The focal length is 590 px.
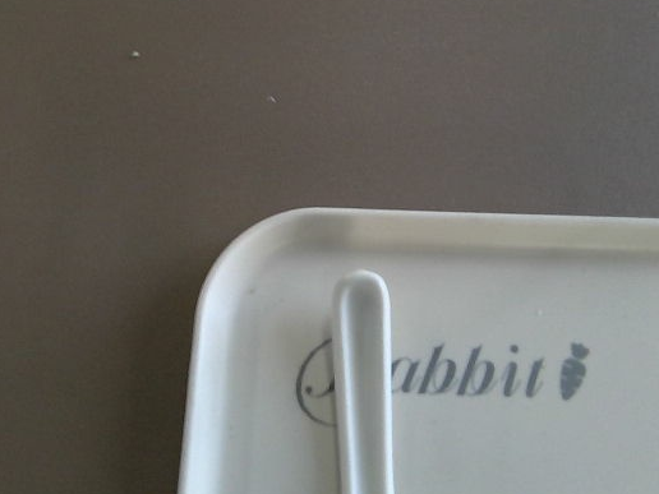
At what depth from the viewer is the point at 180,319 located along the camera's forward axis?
7.22 inches

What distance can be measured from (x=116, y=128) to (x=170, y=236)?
1.74 inches

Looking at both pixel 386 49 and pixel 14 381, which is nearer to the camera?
pixel 14 381

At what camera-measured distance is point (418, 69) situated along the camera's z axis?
0.209m

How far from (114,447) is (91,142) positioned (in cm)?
9.9

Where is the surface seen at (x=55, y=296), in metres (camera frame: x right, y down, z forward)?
(-0.086, 0.016, 0.184)

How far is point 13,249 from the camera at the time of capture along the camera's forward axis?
0.188 meters

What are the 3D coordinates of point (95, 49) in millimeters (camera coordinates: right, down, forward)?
(-84, -71, 208)

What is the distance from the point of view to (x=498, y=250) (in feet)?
0.616

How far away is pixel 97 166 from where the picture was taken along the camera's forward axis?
0.644ft

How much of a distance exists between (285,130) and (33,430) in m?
0.121

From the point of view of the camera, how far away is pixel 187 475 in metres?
0.161

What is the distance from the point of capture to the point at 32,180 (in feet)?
0.638

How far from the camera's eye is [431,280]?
186 mm

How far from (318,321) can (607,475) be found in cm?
9.4

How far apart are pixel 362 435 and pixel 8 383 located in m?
0.107

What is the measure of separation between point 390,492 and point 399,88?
13.1 cm

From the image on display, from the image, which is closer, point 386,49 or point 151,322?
point 151,322

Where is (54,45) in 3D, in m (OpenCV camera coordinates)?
(-0.099, -0.072, 0.208)

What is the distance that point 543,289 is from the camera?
0.186m
